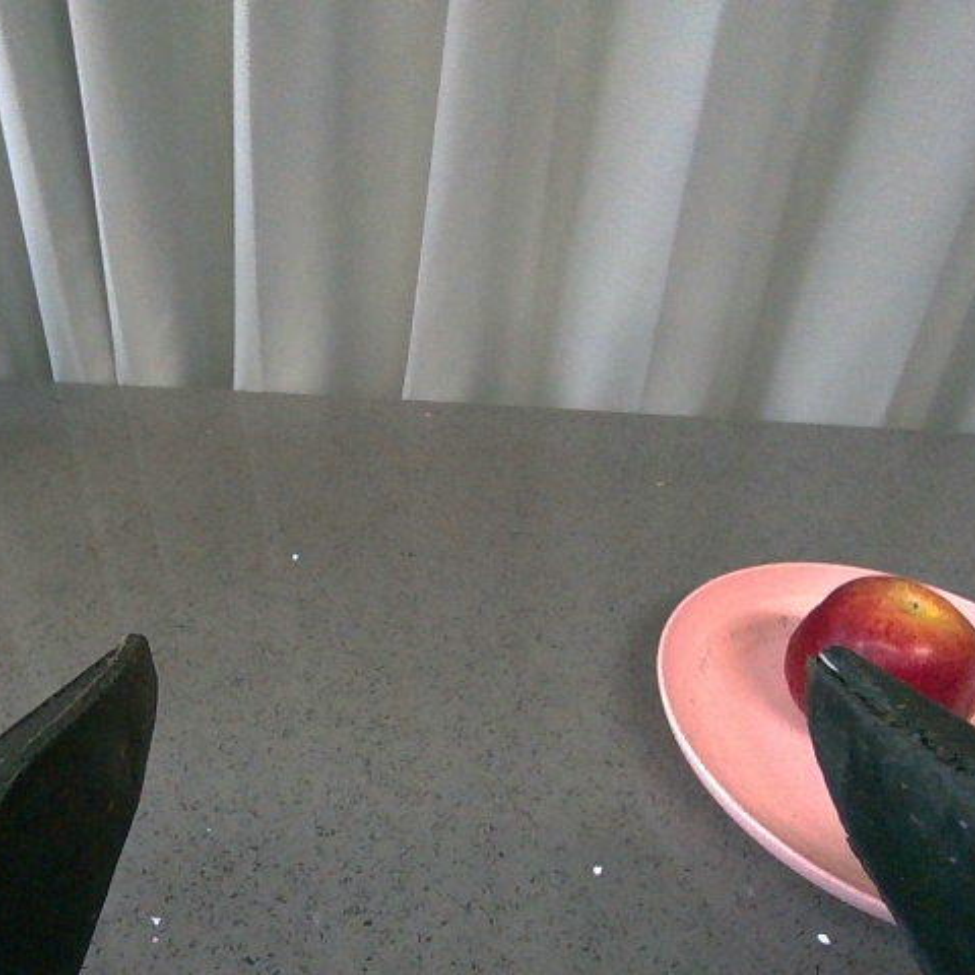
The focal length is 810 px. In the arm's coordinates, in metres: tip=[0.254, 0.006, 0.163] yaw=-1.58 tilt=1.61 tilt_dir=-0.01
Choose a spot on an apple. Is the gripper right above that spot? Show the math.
Apple: at (884, 618)
Spot straight below the gripper: below the picture
Offset right in the picture ≈ 0.213 m
Offset up in the picture ≈ 0.214 m
Picture right, in the arm's axes = (cos(yaw), sin(yaw)) = (cos(-1.58), sin(-1.58)) = (-0.009, -1.000)
Picture up, in the arm's axes = (-sin(yaw), cos(yaw)) = (1.000, -0.009)
Move = offset right × picture right + offset up × picture up = 0.213 × (-0.009, -1.000) + 0.214 × (1.000, -0.009) = (0.212, -0.215) m
Target = tip + move = (0.254, 0.006) + (0.212, -0.215) = (0.466, -0.209) m
Distance to move = √(0.212² + (-0.215)²) = 0.302 m
Lined up (within 0.02 m)? 0.302 ≥ 0.02, so no
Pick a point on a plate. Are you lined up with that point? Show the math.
Plate: at (736, 720)
Spot straight below the gripper: below the picture
Offset right in the picture ≈ 0.166 m
Offset up in the picture ≈ 0.226 m
Picture right, in the arm's axes = (cos(yaw), sin(yaw)) = (cos(-1.58), sin(-1.58)) = (-0.009, -1.000)
Picture up, in the arm's axes = (-sin(yaw), cos(yaw)) = (1.000, -0.009)
Move = offset right × picture right + offset up × picture up = 0.166 × (-0.009, -1.000) + 0.226 × (1.000, -0.009) = (0.225, -0.168) m
Target = tip + move = (0.254, 0.006) + (0.225, -0.168) = (0.479, -0.162) m
Distance to move = √(0.225² + (-0.168)²) = 0.281 m
Lined up (within 0.02 m)? 0.281 ≥ 0.02, so no
